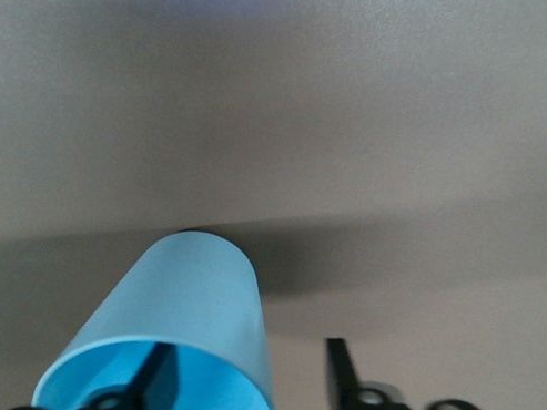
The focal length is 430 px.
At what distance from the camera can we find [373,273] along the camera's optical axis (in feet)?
0.69

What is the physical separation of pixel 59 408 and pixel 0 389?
0.14 meters

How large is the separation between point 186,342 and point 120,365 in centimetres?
7.6

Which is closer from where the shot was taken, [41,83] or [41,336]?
[41,83]

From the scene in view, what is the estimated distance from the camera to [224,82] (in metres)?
0.17

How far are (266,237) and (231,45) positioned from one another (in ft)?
0.28

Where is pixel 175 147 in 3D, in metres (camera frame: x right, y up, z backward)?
(-0.042, 0.025, -0.186)

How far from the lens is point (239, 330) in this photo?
0.462ft

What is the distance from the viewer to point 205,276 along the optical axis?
0.526 feet

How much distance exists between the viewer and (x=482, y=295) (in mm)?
215

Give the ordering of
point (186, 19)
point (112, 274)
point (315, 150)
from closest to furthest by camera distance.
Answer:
point (186, 19), point (315, 150), point (112, 274)

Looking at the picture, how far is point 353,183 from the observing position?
19.1cm

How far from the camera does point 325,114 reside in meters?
0.18

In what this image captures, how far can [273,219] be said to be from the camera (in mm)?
200

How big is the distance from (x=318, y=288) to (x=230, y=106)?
9.9 centimetres

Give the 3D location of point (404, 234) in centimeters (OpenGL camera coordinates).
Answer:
(6.2, -1.4, -20.1)

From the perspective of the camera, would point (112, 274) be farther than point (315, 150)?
Yes

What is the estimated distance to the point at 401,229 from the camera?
20.1 centimetres

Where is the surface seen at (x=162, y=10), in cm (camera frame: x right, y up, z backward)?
(-4.2, 7.4, -16.3)

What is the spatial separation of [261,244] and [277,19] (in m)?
0.10

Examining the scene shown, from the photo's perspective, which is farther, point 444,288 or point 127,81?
point 444,288

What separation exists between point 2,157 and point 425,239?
0.641 feet

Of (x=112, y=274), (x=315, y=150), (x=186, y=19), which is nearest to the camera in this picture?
(x=186, y=19)
